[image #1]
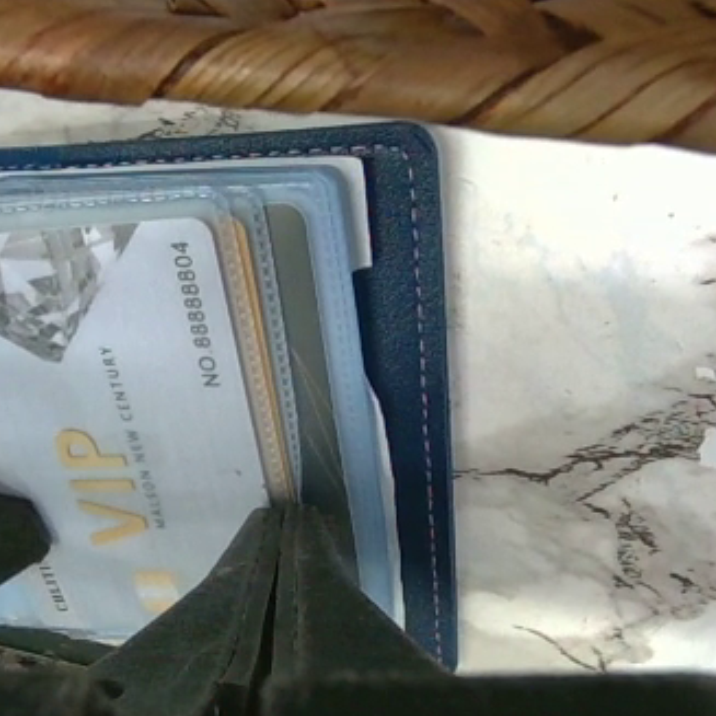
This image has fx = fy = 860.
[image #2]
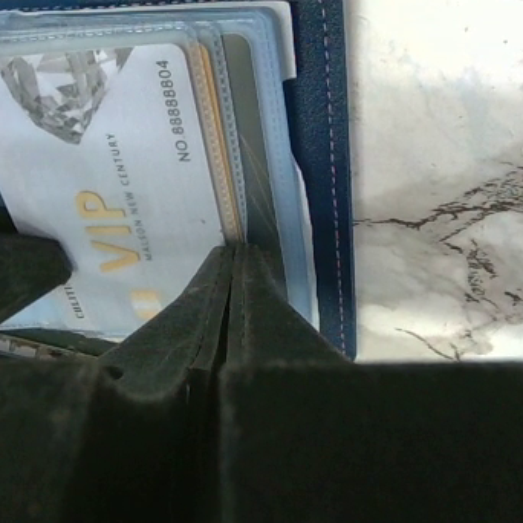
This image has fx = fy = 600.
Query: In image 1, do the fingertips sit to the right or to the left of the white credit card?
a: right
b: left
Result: a
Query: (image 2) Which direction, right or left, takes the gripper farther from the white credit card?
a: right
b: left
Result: a
